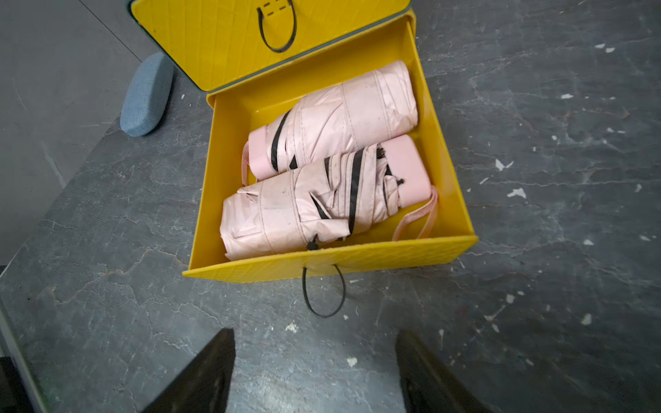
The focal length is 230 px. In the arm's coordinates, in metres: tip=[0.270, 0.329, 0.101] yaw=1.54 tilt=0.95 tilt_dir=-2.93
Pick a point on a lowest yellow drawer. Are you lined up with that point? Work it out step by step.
Lowest yellow drawer: pixel (246, 105)
Going straight down, the gripper lands at: (364, 335)
Error right in the picture ≈ -0.116 m
Error up in the picture ≈ 0.225 m
Picture right, in the arm's axes = (cos(yaw), sin(yaw)) = (cos(1.54), sin(1.54)) = (0.031, 1.000)
Picture up, in the arm's axes = (-sin(yaw), cos(yaw)) = (-1.000, 0.031)
Move = error right × picture right + error up × picture up = -0.116 × (0.031, 1.000) + 0.225 × (-1.000, 0.031) = (-0.229, -0.109) m
New position = tip + move = (0.270, 0.329) + (-0.229, -0.109) = (0.041, 0.220) m
Distance to move = √((-0.229)² + (-0.109)²) = 0.254 m
Lined up (within 0.02 m)? 0.254 ≥ 0.02, so no
